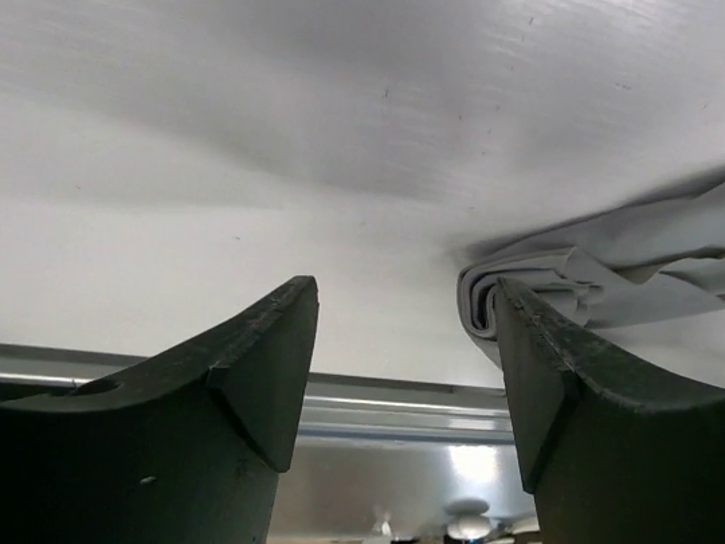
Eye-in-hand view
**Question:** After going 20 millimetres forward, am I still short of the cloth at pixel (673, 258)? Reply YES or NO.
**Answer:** YES.

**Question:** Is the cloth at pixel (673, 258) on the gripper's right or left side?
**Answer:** right

